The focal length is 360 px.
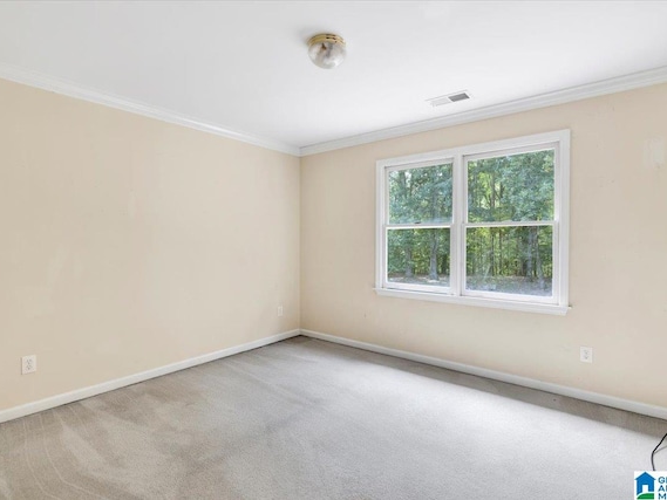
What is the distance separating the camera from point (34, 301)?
2.60 m

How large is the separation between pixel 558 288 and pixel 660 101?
151 centimetres

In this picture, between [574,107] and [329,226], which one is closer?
[574,107]

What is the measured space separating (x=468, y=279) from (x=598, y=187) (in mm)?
1290

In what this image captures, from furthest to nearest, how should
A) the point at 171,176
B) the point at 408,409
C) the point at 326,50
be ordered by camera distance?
the point at 171,176, the point at 408,409, the point at 326,50

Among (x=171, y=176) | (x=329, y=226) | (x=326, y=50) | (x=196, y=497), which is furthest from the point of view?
(x=329, y=226)

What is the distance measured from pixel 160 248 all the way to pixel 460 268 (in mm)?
2862

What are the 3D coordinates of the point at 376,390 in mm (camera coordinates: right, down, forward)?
(368, 1191, 3034)

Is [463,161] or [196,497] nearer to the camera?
[196,497]

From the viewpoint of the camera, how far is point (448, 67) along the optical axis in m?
2.50

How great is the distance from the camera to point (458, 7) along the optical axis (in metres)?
1.87

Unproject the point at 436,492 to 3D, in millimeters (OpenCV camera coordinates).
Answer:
(521, 1226, 1810)

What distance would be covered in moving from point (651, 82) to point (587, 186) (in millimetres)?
790

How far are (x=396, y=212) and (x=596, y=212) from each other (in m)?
1.83

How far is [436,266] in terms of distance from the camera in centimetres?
372

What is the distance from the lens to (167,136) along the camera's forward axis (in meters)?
3.36

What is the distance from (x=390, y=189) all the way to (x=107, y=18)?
288 cm

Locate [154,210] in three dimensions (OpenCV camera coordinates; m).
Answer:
(-1.64, -0.36, 3.28)

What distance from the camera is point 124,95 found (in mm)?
2970

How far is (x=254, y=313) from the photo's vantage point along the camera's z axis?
13.8 feet

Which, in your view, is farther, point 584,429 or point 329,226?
point 329,226

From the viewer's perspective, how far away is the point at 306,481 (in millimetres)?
1891

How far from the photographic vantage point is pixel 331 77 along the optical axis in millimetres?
2662
